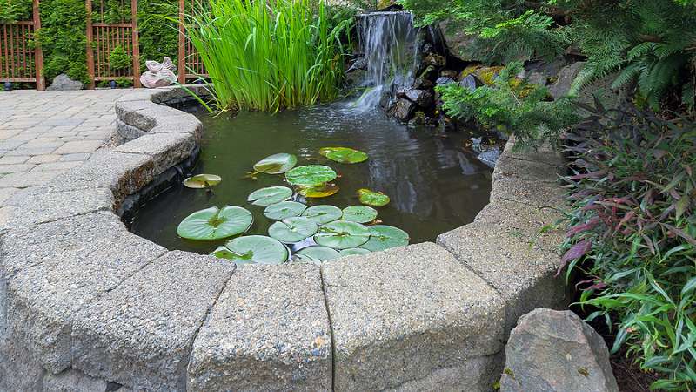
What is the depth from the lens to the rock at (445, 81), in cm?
412.5
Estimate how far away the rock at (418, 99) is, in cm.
390.4
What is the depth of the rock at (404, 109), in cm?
390.4
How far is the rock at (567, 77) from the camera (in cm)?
239.6
